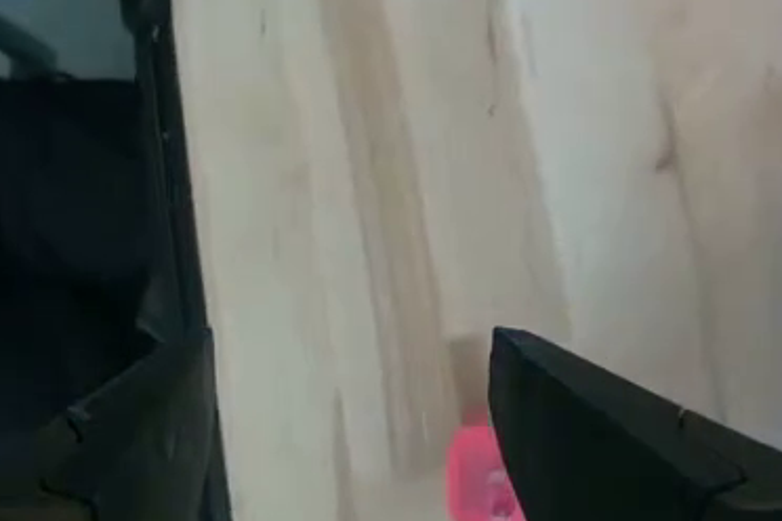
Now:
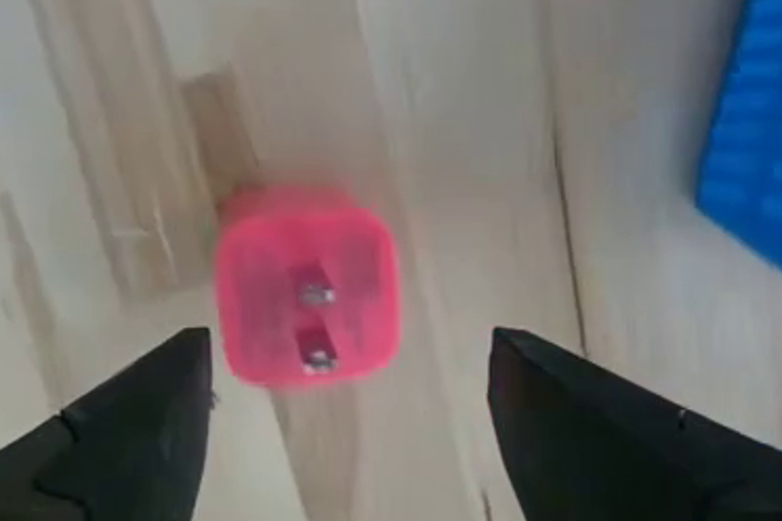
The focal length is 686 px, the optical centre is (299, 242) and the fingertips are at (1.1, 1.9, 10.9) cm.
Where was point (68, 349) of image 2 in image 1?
[354, 493]
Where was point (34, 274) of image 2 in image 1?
[344, 444]
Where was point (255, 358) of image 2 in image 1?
[467, 513]
